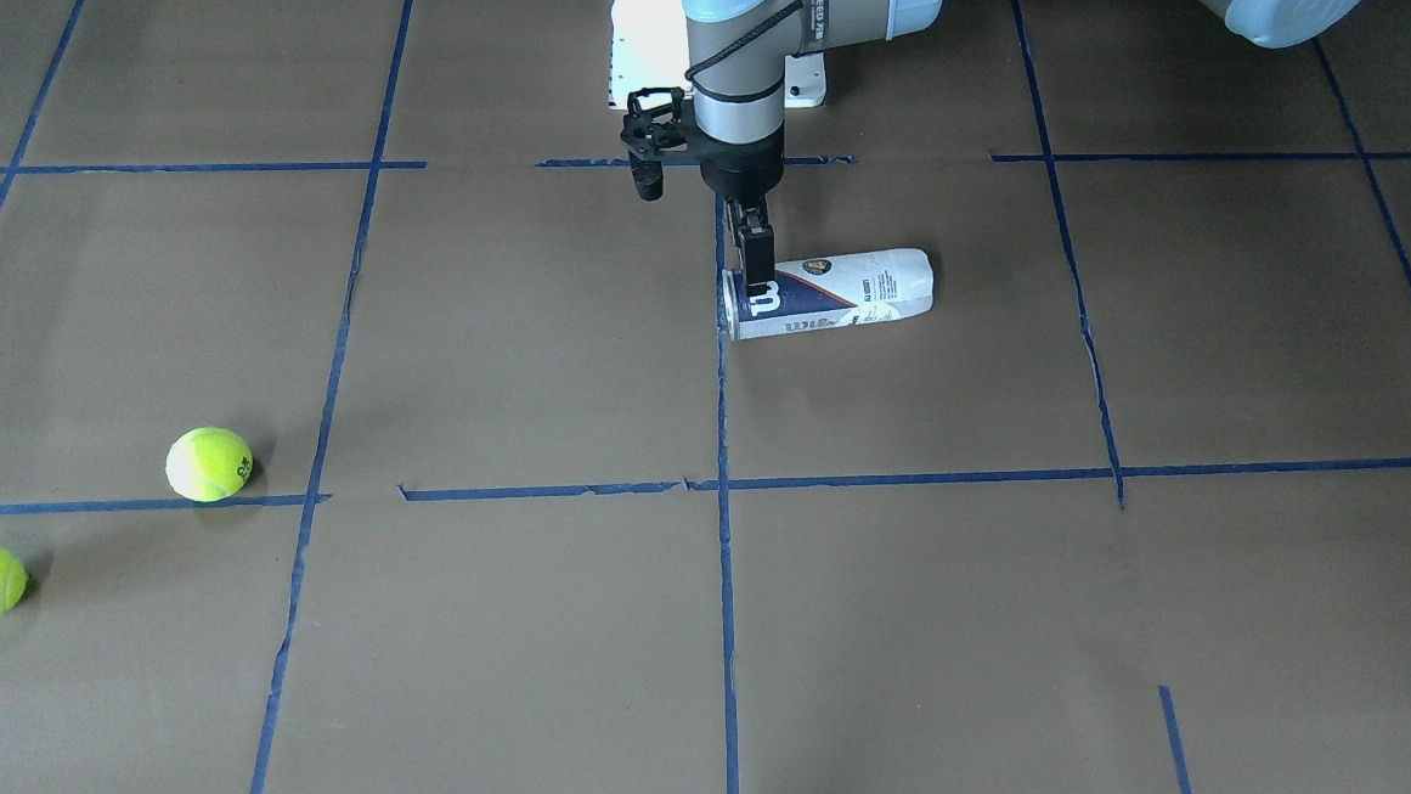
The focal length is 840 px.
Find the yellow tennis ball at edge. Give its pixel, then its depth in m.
(13, 575), 0.740 m
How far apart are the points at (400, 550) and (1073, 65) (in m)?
0.973
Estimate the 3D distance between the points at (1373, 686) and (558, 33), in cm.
114.2
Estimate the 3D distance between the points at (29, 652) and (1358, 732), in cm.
119.4
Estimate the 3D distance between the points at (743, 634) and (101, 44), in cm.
104.7
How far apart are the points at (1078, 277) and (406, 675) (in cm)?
80.2
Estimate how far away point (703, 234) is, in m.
0.955
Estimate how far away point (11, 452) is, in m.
0.814
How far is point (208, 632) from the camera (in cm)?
75.6
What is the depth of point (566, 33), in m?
1.068
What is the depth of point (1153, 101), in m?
1.067
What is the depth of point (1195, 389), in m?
0.898
